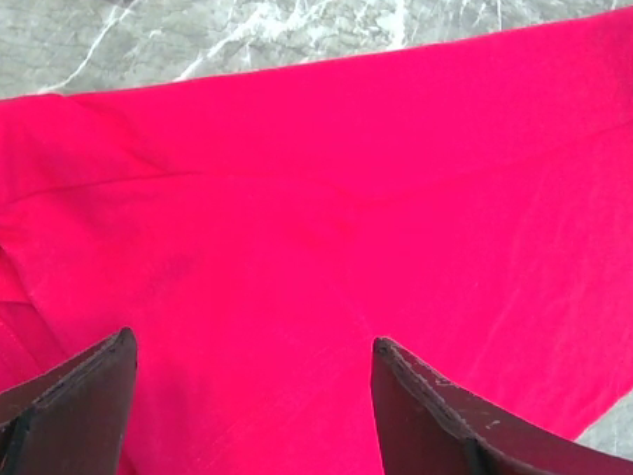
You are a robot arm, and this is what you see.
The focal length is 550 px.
How far do the arm's fingertips sit from the cloth at column 458, row 201? [cm] 30.8 cm
